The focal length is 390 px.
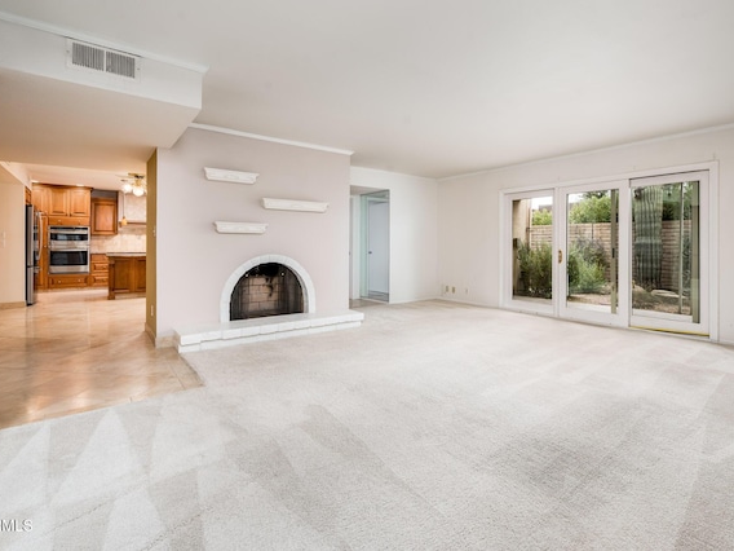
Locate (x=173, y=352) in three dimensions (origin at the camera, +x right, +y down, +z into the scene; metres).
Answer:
(-2.02, 0.80, 4.00)

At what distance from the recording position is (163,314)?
13.9 feet

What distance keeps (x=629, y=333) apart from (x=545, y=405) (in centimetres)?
326

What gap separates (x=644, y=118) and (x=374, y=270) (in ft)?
17.4

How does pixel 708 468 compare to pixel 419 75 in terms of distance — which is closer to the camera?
pixel 708 468

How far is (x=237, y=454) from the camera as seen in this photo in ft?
6.59

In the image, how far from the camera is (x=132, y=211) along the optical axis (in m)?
9.67

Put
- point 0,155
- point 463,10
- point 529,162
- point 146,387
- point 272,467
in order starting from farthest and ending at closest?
point 529,162 > point 0,155 > point 146,387 > point 463,10 > point 272,467

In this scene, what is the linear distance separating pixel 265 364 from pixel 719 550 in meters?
3.08

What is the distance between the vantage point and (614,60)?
3.02m

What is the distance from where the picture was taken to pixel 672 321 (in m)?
5.11

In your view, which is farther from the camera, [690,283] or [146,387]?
[690,283]

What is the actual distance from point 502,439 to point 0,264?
8321 mm

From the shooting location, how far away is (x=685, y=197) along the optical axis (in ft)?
16.4

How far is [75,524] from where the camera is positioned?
147 centimetres

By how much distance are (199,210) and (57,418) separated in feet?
8.56

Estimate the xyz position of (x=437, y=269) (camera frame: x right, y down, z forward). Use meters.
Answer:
(1.45, -0.12, 8.14)

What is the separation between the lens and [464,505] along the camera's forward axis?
166 centimetres

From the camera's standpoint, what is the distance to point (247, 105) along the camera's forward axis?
387cm

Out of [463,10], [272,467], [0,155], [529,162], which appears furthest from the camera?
[529,162]

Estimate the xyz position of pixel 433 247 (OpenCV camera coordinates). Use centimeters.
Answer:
(135, -57, 806)

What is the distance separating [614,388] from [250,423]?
8.99ft

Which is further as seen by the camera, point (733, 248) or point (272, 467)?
point (733, 248)
